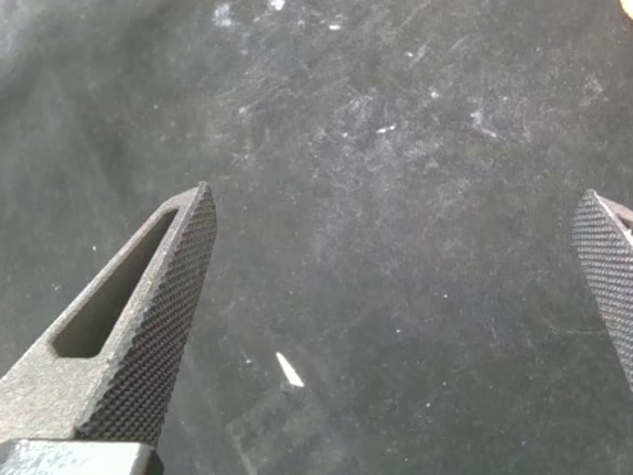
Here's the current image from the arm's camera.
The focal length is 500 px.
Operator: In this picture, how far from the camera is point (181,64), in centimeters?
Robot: ~39.4 cm.
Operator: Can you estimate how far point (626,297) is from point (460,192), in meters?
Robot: ~0.163 m.
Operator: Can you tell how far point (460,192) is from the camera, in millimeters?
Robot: ~262 mm.
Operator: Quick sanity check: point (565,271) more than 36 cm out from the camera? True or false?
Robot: False.
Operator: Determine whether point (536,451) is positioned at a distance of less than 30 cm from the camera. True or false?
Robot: True.
